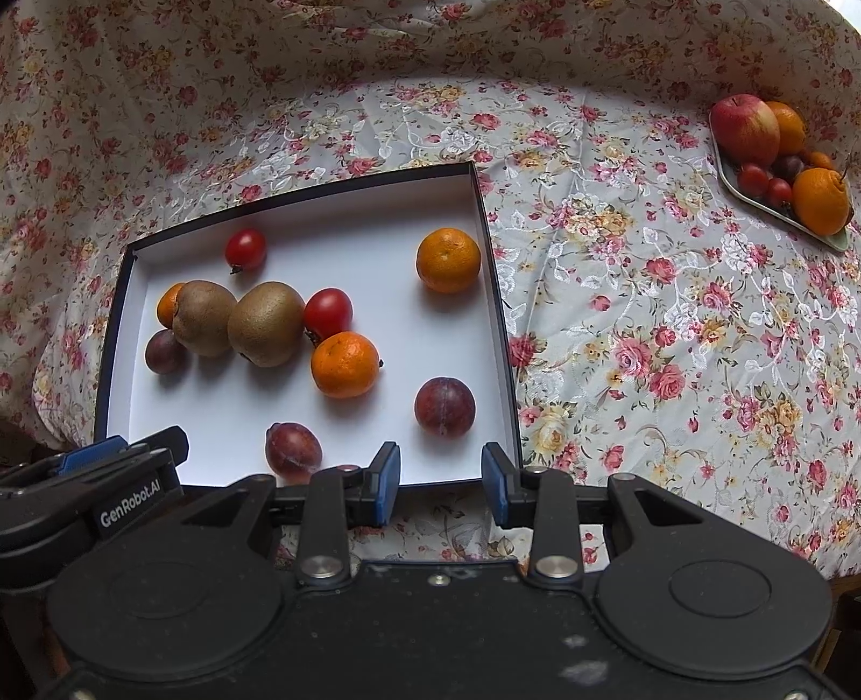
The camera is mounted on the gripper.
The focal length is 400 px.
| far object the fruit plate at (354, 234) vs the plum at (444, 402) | The fruit plate. |
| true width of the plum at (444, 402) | 3 cm. |
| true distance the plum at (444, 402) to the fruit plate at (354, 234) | 15 cm. |
